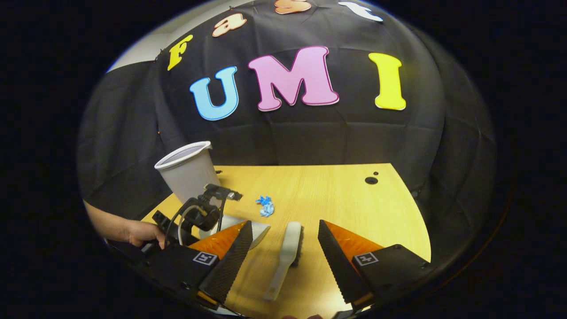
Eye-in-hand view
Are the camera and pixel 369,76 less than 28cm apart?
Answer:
no
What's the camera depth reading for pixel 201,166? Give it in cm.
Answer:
39.6
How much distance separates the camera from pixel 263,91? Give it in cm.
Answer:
53.8
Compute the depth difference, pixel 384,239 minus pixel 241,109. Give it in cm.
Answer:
-37.1
